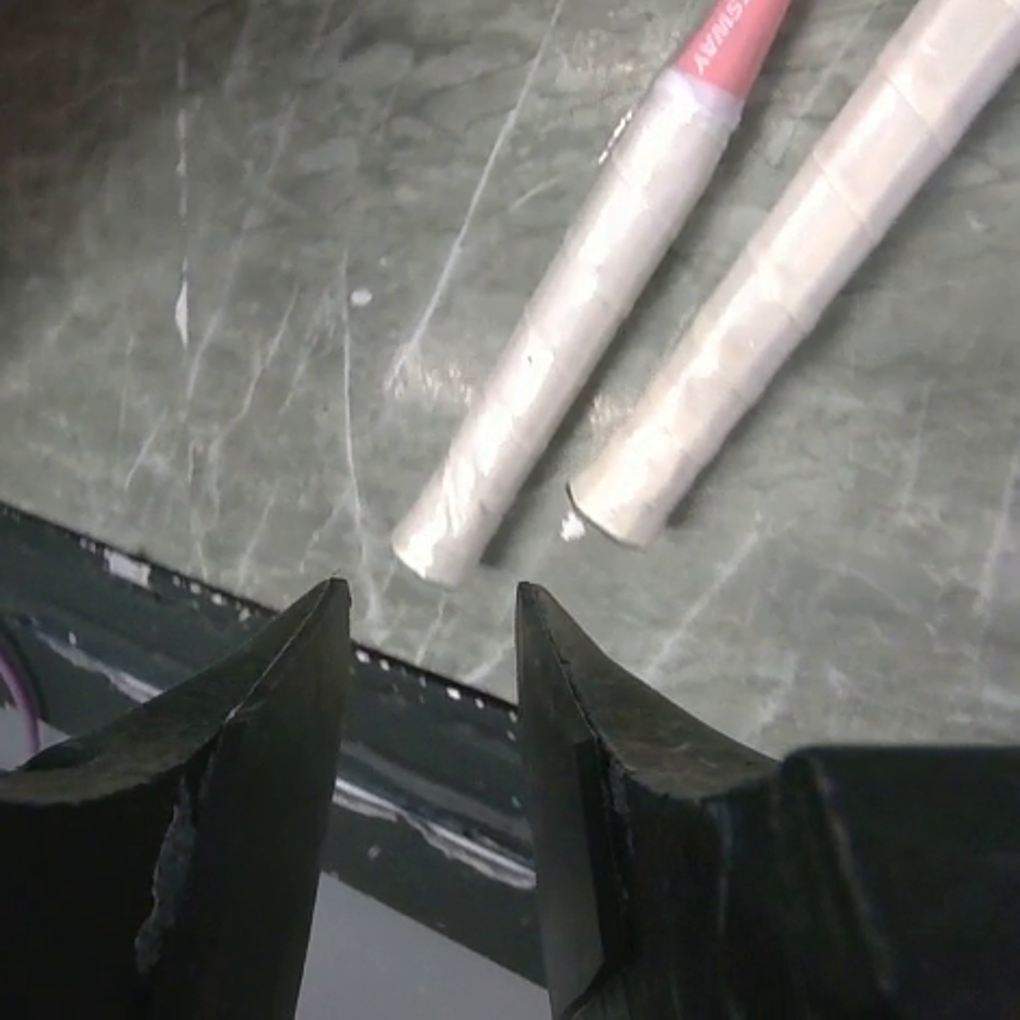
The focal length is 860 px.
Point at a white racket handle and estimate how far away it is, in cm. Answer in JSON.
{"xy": [971, 31], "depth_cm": 17.9}
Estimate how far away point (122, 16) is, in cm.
31.3
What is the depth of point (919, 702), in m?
0.24
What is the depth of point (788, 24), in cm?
21.1
